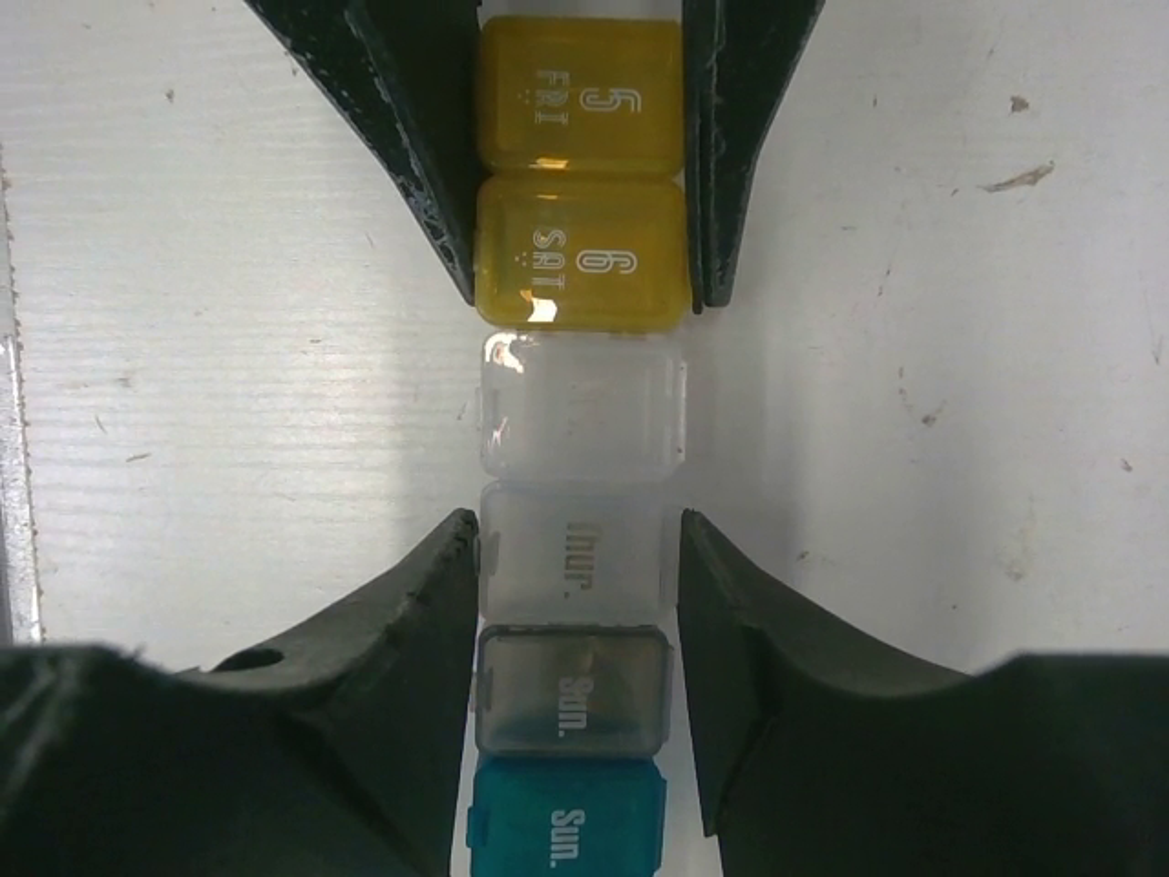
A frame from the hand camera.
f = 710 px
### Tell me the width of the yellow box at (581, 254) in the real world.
4.0 cm

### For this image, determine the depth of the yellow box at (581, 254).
13.5 cm

